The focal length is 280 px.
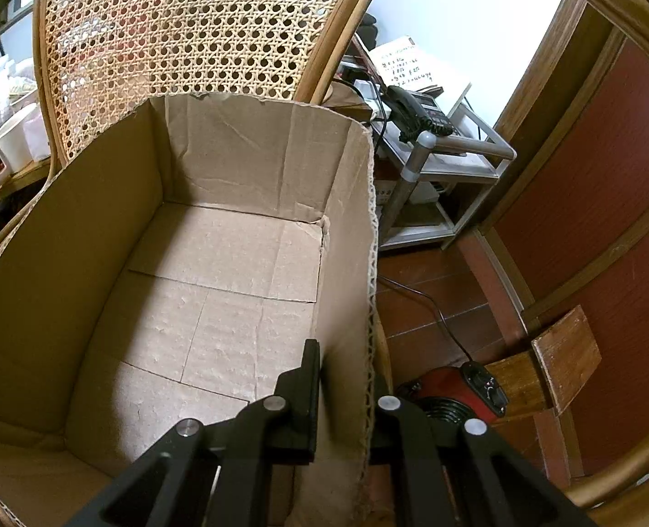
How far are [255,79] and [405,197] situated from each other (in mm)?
437

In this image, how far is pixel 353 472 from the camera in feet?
0.21

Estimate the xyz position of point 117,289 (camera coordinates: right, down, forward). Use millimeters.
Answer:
(-157, 18, 170)

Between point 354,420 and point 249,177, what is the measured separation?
0.18m

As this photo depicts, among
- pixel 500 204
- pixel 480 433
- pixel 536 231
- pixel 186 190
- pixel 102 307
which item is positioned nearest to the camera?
pixel 480 433

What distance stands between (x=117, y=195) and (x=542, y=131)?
98.1cm

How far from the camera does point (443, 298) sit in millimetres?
822

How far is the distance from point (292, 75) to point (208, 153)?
0.10 metres

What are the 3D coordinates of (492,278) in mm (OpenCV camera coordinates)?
(625, 48, 912)

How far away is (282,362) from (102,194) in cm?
16.4

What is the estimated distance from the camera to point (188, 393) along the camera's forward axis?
0.15 m

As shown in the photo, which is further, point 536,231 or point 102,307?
point 536,231

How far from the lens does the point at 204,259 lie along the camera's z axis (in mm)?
202

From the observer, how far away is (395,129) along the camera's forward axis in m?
0.59

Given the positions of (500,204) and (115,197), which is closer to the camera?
(115,197)

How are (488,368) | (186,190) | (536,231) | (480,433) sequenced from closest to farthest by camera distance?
1. (480,433)
2. (186,190)
3. (488,368)
4. (536,231)

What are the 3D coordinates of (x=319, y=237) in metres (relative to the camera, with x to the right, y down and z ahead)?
(-0.004, -0.022, 0.228)

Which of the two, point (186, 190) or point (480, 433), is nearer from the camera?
point (480, 433)

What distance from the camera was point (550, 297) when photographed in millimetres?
715

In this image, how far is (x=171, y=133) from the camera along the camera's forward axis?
17.5cm

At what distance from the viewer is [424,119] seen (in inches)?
18.72

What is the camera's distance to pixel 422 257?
889 mm

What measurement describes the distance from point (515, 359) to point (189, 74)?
76.6 cm
